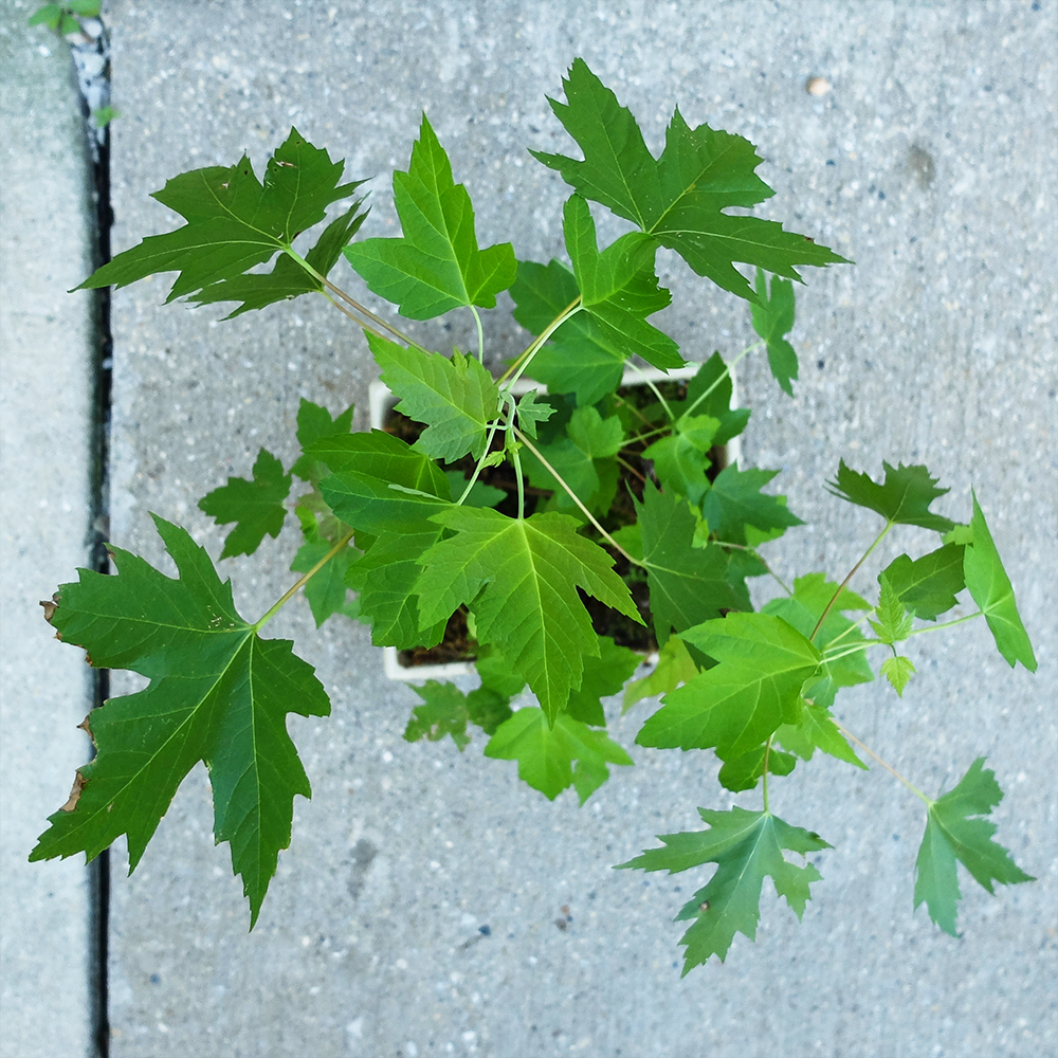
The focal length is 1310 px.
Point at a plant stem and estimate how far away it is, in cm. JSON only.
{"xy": [576, 498], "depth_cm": 52.4}
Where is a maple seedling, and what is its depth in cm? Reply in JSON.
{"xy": [527, 526], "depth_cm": 49.3}
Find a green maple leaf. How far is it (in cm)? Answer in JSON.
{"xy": [185, 713], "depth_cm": 50.7}
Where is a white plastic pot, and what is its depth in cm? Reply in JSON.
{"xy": [523, 386], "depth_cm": 67.0}
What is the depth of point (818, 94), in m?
0.802
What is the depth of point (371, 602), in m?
0.499
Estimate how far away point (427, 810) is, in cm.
80.6
